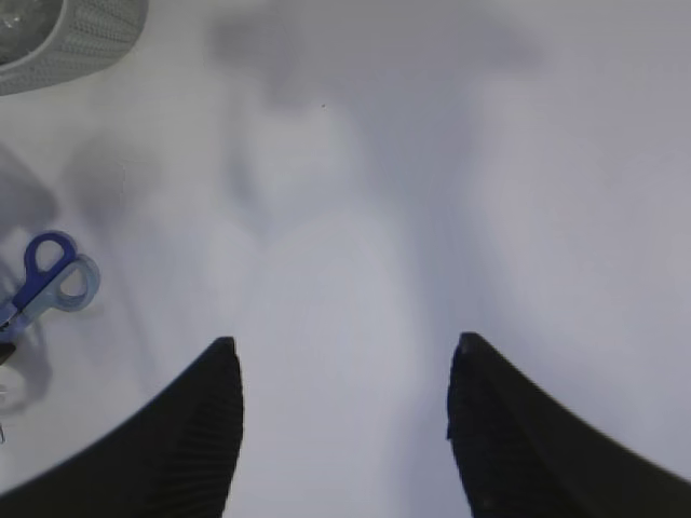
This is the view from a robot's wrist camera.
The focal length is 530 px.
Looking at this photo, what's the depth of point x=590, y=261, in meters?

0.303 meters.

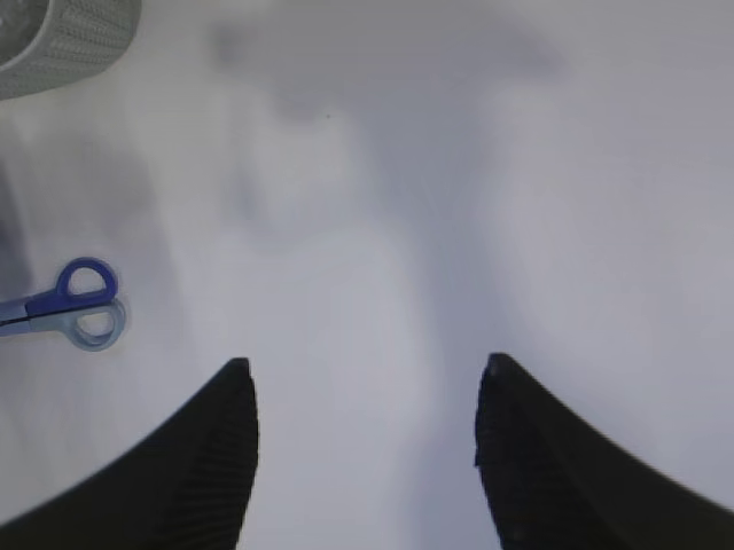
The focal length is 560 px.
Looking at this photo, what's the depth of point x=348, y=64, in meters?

0.298 meters.

